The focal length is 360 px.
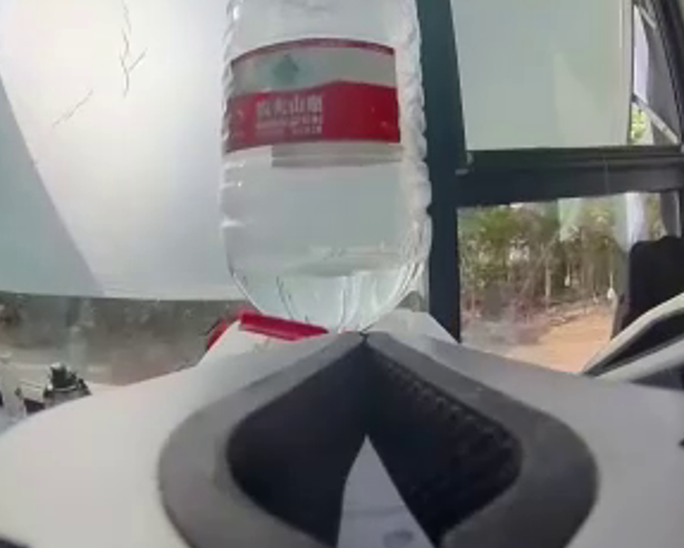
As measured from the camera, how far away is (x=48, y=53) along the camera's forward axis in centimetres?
80.5

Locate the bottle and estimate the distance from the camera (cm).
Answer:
(320, 125), 29.1 cm

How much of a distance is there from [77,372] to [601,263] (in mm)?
1670

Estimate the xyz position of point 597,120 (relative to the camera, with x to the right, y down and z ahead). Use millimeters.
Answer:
(758, -408, 843)

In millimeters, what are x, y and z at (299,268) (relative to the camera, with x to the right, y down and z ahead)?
(-39, -5, 332)

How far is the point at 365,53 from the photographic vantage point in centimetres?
28.4

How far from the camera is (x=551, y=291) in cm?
104.6

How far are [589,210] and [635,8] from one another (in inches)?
30.29

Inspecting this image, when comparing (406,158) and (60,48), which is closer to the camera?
(406,158)

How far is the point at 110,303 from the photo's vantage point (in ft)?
3.13

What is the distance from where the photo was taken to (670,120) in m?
0.84

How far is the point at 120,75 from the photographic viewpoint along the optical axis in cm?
82.4

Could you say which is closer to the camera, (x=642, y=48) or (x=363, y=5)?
(x=363, y=5)

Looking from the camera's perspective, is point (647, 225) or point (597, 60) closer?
point (597, 60)

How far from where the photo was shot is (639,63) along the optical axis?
2.867 ft

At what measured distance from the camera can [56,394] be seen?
31.57 inches

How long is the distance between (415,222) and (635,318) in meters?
0.83

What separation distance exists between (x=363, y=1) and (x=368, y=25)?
0.03 metres
